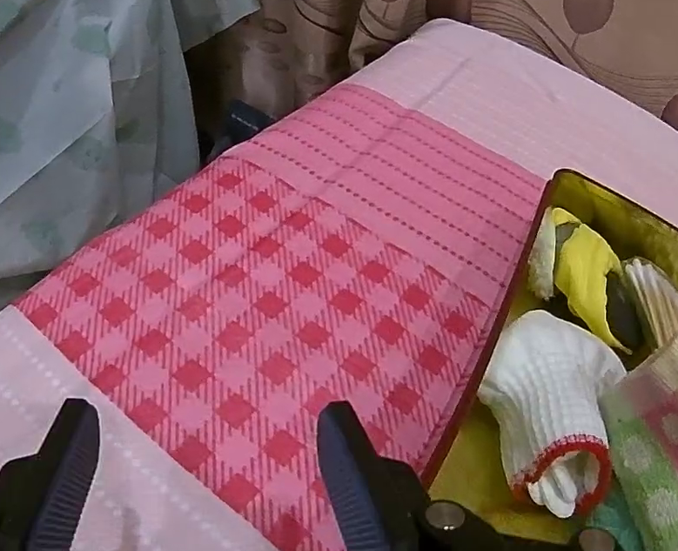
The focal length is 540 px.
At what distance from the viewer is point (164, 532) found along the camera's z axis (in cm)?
17.8

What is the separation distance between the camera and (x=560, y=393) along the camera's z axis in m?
0.192

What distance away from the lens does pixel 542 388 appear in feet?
0.648

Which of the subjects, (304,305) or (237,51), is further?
(237,51)

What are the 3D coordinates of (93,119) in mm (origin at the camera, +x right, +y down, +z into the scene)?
(-293, -193, 582)

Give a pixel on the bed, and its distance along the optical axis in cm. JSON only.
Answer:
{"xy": [216, 294], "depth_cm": 25.3}

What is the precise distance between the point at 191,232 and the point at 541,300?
19.2 centimetres

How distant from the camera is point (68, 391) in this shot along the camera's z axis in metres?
0.207

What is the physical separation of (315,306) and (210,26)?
25.20 inches

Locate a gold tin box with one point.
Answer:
(677, 259)

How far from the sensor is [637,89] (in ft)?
1.533

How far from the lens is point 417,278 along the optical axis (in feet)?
0.914

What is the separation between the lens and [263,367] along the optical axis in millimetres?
231

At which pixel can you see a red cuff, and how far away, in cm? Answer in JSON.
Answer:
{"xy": [567, 449], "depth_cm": 17.3}

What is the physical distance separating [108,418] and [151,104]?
61.2 centimetres

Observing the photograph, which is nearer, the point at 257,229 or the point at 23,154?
the point at 257,229

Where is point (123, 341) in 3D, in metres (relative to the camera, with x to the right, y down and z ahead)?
(-0.097, 0.031, 0.227)

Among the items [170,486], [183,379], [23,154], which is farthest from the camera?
[23,154]

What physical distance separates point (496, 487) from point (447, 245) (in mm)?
138

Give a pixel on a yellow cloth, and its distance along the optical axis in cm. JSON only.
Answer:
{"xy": [590, 259], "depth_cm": 25.6}

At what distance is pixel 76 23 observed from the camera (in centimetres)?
53.7
